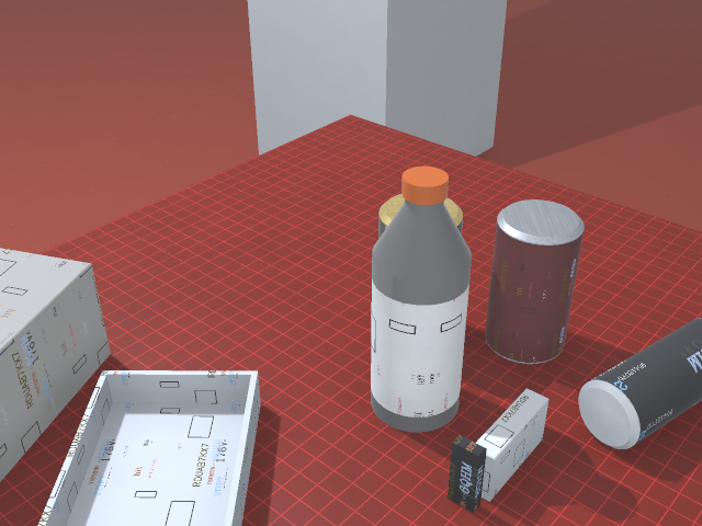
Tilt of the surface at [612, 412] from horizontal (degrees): 90
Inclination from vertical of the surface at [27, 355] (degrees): 0
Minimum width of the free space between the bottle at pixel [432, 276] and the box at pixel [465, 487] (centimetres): 5.9
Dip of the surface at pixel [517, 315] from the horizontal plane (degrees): 90
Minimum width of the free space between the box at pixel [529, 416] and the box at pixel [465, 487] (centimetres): 0.6
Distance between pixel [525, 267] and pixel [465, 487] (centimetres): 17.5
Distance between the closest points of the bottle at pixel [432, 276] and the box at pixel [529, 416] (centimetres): 4.5
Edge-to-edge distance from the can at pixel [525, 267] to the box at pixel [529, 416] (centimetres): 7.3
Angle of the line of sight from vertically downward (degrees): 57
